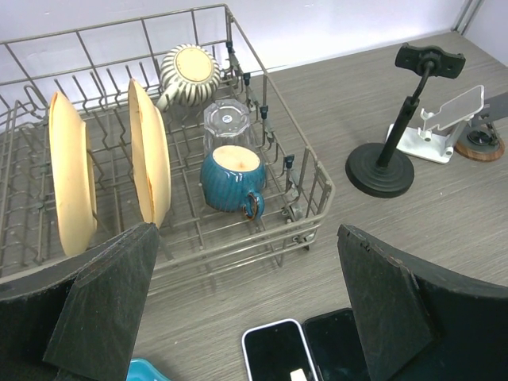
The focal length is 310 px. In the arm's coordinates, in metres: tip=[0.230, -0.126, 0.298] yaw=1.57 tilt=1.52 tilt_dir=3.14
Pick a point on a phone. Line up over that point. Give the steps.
Phone: pixel (275, 349)
Spot straight below the gripper: (256, 345)
Error right in the picture ≈ 0.023 m
Error up in the picture ≈ -0.005 m
Picture right, in the arm's axes = (cos(yaw), sin(yaw)) = (cos(1.57), sin(1.57)) = (0.001, 1.000)
Picture up, in the arm's axes = (-sin(yaw), cos(yaw)) = (-1.000, 0.001)
Move = error right × picture right + error up × picture up = 0.023 × (0.001, 1.000) + (-0.005) × (-1.000, 0.001) = (0.005, 0.023) m
New position = tip + move = (0.230, -0.126) + (0.005, 0.023) = (0.235, -0.103) m
Distance to move = √(0.005² + 0.023²) = 0.024 m
Lined up before moving (within 0.02 m)? 0.024 ≥ 0.02, so no
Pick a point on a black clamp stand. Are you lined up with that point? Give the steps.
Black clamp stand: pixel (378, 168)
Spot straight below the gripper: (256, 345)
Error right in the picture ≈ 0.206 m
Error up in the picture ≈ 0.261 m
Picture right, in the arm's axes = (cos(yaw), sin(yaw)) = (cos(1.57), sin(1.57)) = (0.001, 1.000)
Picture up, in the arm's axes = (-sin(yaw), cos(yaw)) = (-1.000, 0.001)
Move = error right × picture right + error up × picture up = 0.206 × (0.001, 1.000) + 0.261 × (-1.000, 0.001) = (-0.261, 0.206) m
New position = tip + move = (0.230, -0.126) + (-0.261, 0.206) = (-0.031, 0.080) m
Distance to move = √((-0.261)² + 0.206²) = 0.333 m
Lined up (within 0.02 m)? 0.333 ≥ 0.02, so no
